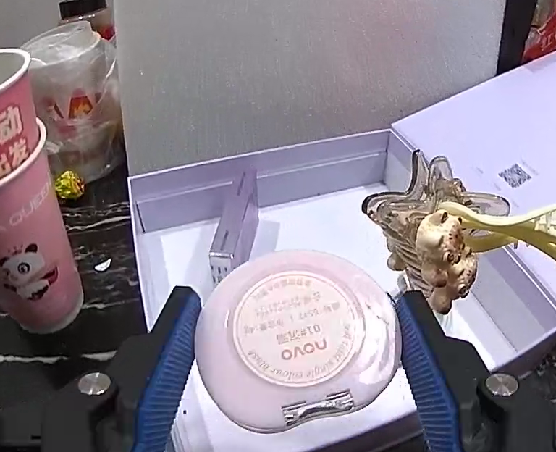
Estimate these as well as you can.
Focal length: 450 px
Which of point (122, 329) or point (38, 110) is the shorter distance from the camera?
point (122, 329)
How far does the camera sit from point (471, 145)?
approx. 31.7 cm
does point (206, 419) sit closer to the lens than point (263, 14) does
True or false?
true
